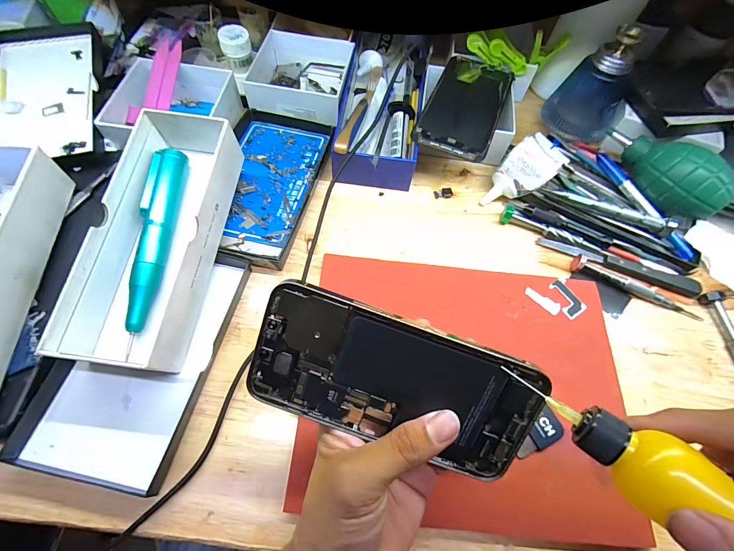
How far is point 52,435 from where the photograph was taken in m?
0.240

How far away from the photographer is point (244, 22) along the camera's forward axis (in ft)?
1.350

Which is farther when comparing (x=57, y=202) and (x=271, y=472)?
(x=57, y=202)

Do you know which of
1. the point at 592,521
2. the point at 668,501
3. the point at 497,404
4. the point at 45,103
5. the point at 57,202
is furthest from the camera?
the point at 45,103

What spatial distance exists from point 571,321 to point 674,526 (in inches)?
7.12

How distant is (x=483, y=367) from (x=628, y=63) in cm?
35.4

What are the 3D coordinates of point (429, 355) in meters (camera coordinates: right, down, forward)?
(0.034, 0.043, 0.186)

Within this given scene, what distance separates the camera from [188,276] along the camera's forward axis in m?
0.251

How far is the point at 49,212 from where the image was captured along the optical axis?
10.72 inches

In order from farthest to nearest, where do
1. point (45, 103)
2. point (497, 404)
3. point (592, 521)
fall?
1. point (45, 103)
2. point (592, 521)
3. point (497, 404)

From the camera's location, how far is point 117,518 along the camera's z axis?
0.723 ft

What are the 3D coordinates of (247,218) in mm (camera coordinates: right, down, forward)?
(-111, -53, 320)

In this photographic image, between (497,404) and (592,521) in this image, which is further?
(592,521)

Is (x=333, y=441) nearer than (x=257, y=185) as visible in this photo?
Yes

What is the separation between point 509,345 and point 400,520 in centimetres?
15.2

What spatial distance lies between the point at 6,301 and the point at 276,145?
9.94 inches

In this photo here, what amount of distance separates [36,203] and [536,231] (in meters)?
0.427

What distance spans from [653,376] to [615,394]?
47 millimetres

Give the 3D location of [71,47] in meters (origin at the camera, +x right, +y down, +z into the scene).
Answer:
(-0.308, -0.237, 0.357)

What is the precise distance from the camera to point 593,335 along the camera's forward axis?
28.8 cm

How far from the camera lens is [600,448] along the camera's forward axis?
0.500ft

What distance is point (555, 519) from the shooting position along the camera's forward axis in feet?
0.745

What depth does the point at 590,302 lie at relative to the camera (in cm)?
30.1
